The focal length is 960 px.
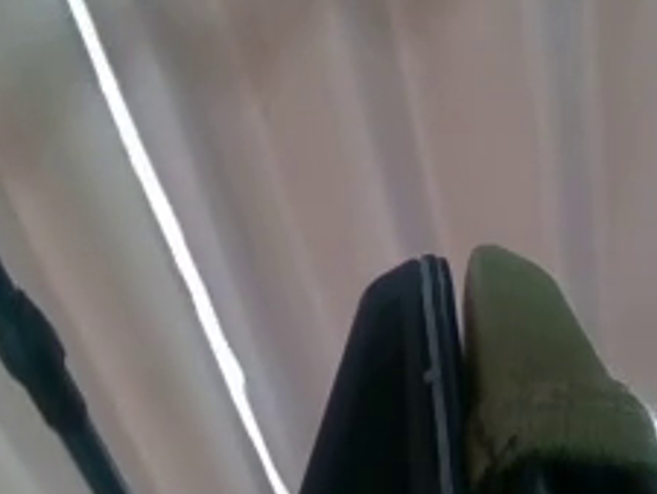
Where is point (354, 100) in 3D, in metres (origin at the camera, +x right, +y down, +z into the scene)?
(0.024, -0.126, 0.834)

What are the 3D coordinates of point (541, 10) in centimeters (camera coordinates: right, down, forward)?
(18.7, -20.7, 84.2)

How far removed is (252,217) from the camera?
87.2 cm

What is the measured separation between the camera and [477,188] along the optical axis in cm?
93.5

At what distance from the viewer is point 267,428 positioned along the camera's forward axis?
98.8 cm

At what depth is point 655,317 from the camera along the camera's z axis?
1120mm

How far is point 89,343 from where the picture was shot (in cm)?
91.3

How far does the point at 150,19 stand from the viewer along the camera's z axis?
737mm

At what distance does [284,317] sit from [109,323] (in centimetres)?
16.8

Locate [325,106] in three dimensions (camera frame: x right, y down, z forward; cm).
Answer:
(-0.1, -12.0, 83.2)

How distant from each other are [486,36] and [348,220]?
0.21 meters

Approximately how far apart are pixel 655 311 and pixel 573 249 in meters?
0.19

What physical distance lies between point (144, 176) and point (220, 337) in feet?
0.61

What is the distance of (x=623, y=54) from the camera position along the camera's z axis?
2.999 ft

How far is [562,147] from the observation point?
925 millimetres

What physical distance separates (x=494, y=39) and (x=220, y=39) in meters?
0.24

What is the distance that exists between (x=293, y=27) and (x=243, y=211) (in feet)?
0.56

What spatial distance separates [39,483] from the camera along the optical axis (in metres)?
0.94
